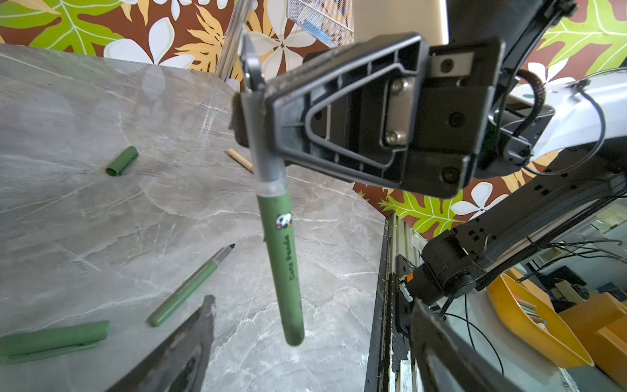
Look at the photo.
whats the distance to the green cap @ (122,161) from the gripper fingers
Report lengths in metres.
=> The straight-line distance between the gripper tips and the green cap @ (122,161) is 0.338 m.
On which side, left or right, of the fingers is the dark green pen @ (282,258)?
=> For alignment with the dark green pen @ (282,258), the direction of travel is left.
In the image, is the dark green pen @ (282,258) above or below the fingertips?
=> In the image, the dark green pen @ (282,258) is above the fingertips.
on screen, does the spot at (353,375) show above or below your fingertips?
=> In the picture, the spot at (353,375) is below the fingertips.
